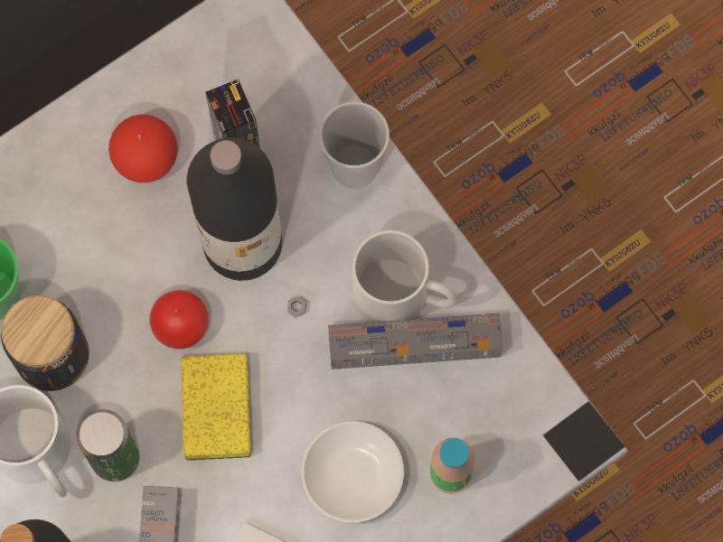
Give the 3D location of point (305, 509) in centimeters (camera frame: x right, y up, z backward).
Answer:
(-5.9, -25.5, -251.7)

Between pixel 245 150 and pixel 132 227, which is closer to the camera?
pixel 245 150

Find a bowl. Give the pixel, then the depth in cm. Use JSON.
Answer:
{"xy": [352, 471], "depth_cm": 252.4}

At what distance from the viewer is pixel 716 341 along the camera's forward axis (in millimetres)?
3262

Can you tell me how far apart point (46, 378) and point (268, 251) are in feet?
0.890

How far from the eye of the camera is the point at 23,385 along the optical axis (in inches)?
100.57

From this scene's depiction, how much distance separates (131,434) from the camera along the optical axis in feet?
8.096

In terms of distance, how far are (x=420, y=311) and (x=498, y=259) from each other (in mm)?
739

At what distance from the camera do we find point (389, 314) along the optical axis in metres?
2.509

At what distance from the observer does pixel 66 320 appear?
244.9 cm

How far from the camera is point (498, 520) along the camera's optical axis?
8.245ft

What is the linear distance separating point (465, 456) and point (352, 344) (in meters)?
0.199

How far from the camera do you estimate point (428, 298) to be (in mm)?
2546

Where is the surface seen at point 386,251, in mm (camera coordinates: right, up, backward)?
(27, 21, -2553)

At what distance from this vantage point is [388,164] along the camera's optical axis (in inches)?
103.08

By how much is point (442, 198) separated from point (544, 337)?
246mm

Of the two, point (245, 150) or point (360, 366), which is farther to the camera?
point (360, 366)
